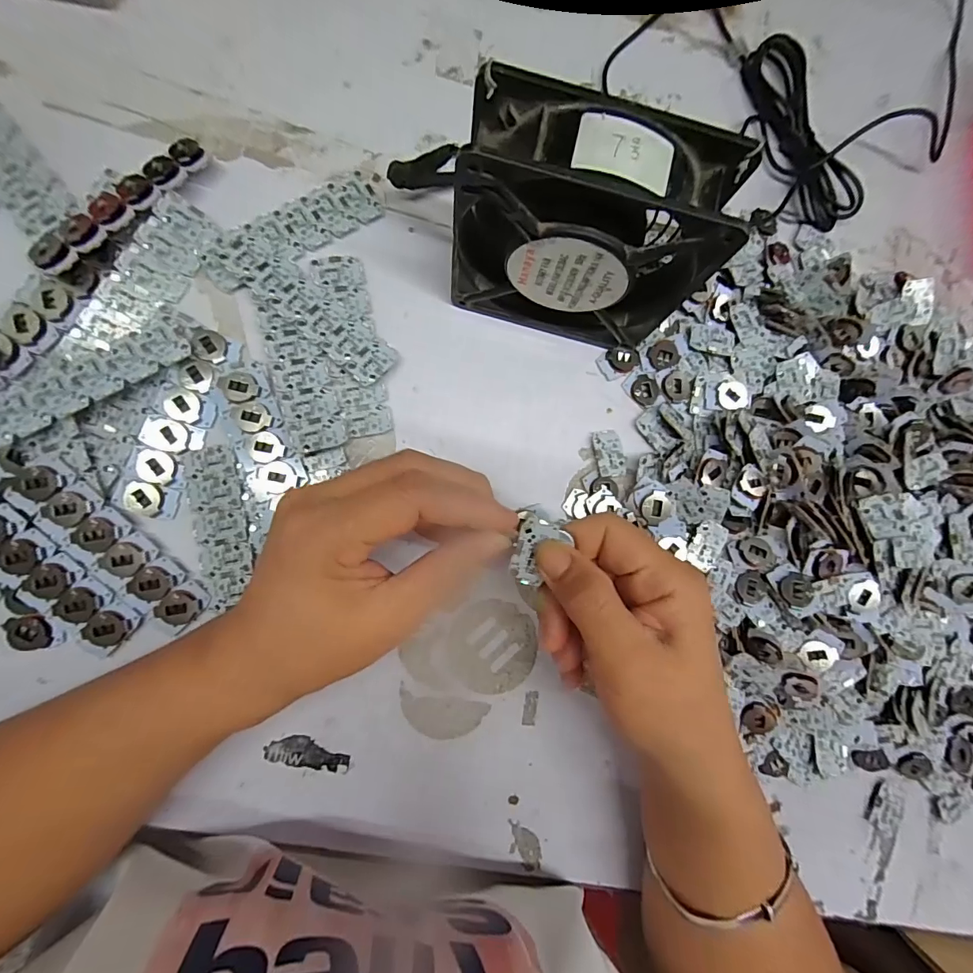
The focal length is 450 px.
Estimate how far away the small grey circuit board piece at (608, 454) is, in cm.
28.6
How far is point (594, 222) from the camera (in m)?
0.210
